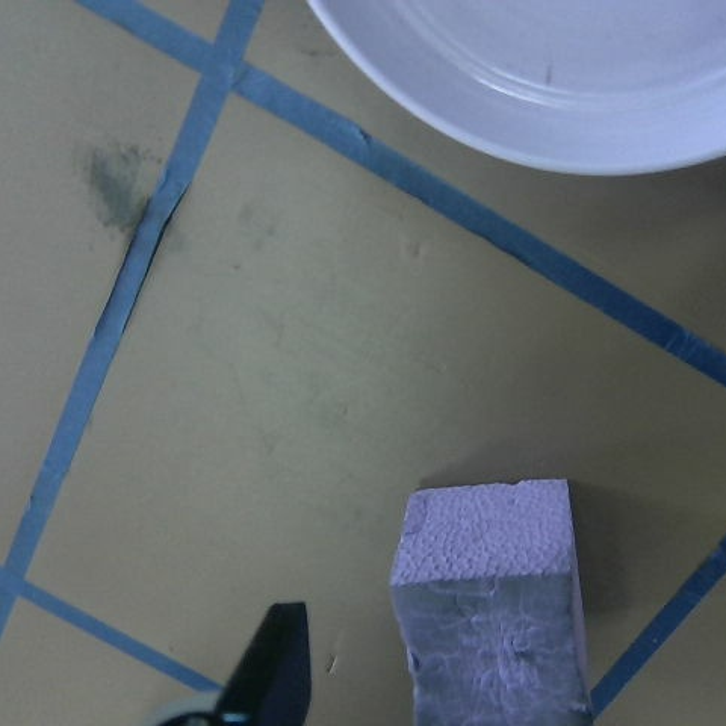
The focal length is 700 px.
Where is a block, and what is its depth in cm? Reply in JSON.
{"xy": [483, 575], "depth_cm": 20.7}
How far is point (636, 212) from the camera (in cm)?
22.5
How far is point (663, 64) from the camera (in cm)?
20.7
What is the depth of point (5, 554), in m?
0.296
